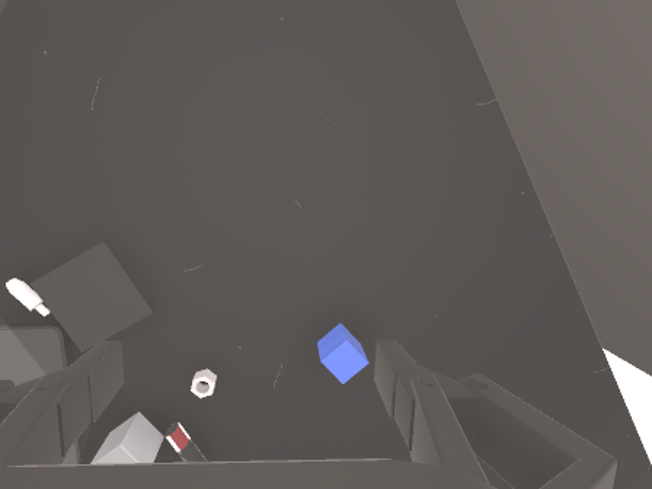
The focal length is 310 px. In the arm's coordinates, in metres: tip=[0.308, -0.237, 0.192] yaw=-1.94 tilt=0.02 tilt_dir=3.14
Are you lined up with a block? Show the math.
Block: pixel (341, 354)
Where the gripper would land: (268, 242)
Offset right in the image ≈ 0.061 m
Offset up in the image ≈ -0.087 m
Image right, in the arm's axes = (cos(yaw), sin(yaw)) = (cos(-1.94), sin(-1.94)) = (-0.361, -0.933)
Image up, in the arm's axes = (-sin(yaw), cos(yaw)) = (0.933, -0.361)
Move = offset right × image right + offset up × image up = 0.061 × (-0.361, -0.933) + (-0.087) × (0.933, -0.361) = (-0.103, -0.026) m
New position = tip + move = (0.308, -0.237) + (-0.103, -0.026) = (0.205, -0.263) m
Distance to move = √((-0.103)² + (-0.026)²) = 0.106 m
Lined up (within 0.02 m)? 0.106 ≥ 0.02, so no
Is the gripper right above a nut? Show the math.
Nut: pixel (200, 387)
Where the gripper would land: (268, 242)
Offset right in the image ≈ -0.060 m
Offset up in the image ≈ -0.135 m
Image right, in the arm's axes = (cos(yaw), sin(yaw)) = (cos(-1.94), sin(-1.94)) = (-0.361, -0.933)
Image up, in the arm's axes = (-sin(yaw), cos(yaw)) = (0.933, -0.361)
Move = offset right × image right + offset up × image up = -0.060 × (-0.361, -0.933) + (-0.135) × (0.933, -0.361) = (-0.104, 0.105) m
New position = tip + move = (0.308, -0.237) + (-0.104, 0.105) = (0.204, -0.132) m
Distance to move = √((-0.104)² + 0.105²) = 0.148 m
Lined up (within 0.02 m)? 0.148 ≥ 0.02, so no
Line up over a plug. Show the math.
Plug: pixel (26, 296)
Where the gripper would land: (268, 242)
Offset right in the image ≈ -0.197 m
Offset up in the image ≈ -0.044 m
Image right, in the arm's axes = (cos(yaw), sin(yaw)) = (cos(-1.94), sin(-1.94)) = (-0.361, -0.933)
Image up, in the arm's axes = (-sin(yaw), cos(yaw)) = (0.933, -0.361)
Move = offset right × image right + offset up × image up = -0.197 × (-0.361, -0.933) + (-0.044) × (0.933, -0.361) = (0.030, 0.200) m
New position = tip + move = (0.308, -0.237) + (0.030, 0.200) = (0.338, -0.037) m
Distance to move = √(0.030² + 0.200²) = 0.202 m
Lined up already (within 0.02 m)? 0.202 ≥ 0.02, so no
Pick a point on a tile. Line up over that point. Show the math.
Tile: pixel (93, 296)
Where the gripper would land: (268, 242)
Offset right in the image ≈ -0.145 m
Offset up in the image ≈ -0.046 m
Image right, in the arm's axes = (cos(yaw), sin(yaw)) = (cos(-1.94), sin(-1.94)) = (-0.361, -0.933)
Image up, in the arm's axes = (-sin(yaw), cos(yaw)) = (0.933, -0.361)
Move = offset right × image right + offset up × image up = -0.145 × (-0.361, -0.933) + (-0.046) × (0.933, -0.361) = (0.009, 0.152) m
New position = tip + move = (0.308, -0.237) + (0.009, 0.152) = (0.317, -0.085) m
Distance to move = √(0.009² + 0.152²) = 0.152 m
Lined up already (within 0.02 m)? 0.152 ≥ 0.02, so no
